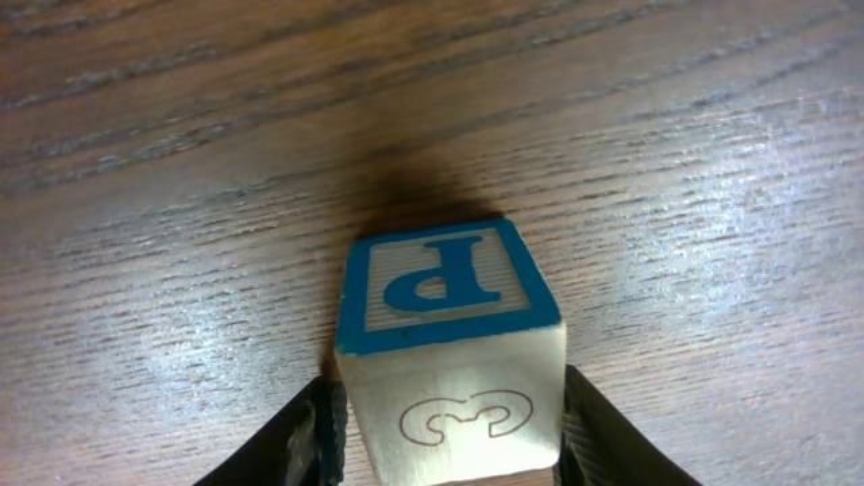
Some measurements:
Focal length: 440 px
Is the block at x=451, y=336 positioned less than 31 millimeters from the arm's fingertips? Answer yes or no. no
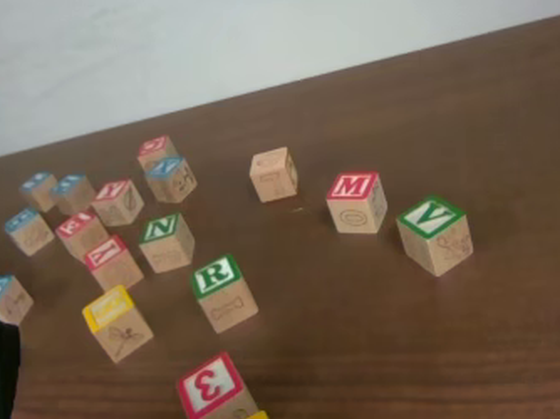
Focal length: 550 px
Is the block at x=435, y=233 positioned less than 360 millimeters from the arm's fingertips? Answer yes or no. yes
